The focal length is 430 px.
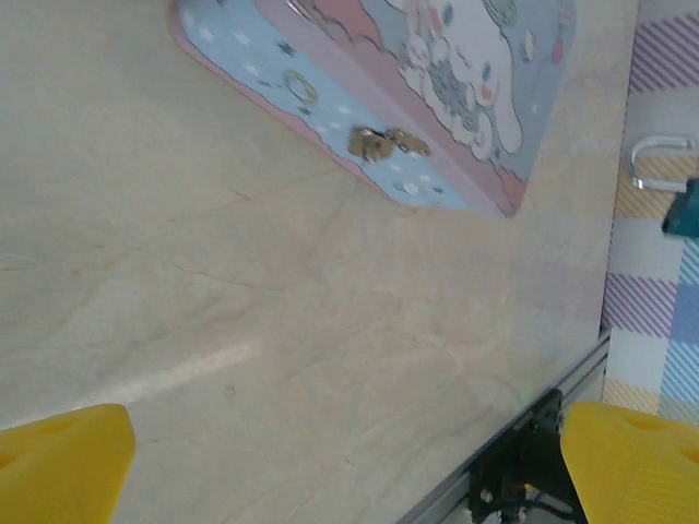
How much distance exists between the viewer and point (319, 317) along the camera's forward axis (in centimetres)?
24.1

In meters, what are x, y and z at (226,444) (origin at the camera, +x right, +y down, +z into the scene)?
(-0.058, 0.090, 0.211)

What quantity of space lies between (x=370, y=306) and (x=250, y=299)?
88 millimetres

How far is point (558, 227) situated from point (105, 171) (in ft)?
1.445

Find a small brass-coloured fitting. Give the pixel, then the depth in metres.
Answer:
(377, 142), 0.182 metres

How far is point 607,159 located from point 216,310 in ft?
1.785

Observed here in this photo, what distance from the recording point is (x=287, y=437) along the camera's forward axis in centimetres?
23.8

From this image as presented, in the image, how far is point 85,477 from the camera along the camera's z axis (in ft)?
0.254

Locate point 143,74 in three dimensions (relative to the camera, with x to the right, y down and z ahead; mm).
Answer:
(-75, -71, 160)

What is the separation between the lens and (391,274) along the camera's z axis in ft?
0.914

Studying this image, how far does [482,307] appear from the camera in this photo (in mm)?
370

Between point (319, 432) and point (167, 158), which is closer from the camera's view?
point (167, 158)

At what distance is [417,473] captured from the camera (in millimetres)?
339

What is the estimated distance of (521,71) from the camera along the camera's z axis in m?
0.205

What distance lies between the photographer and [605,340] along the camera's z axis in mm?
664

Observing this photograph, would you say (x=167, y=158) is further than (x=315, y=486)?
No

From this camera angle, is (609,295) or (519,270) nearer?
(519,270)

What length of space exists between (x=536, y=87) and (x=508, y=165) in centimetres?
4.6
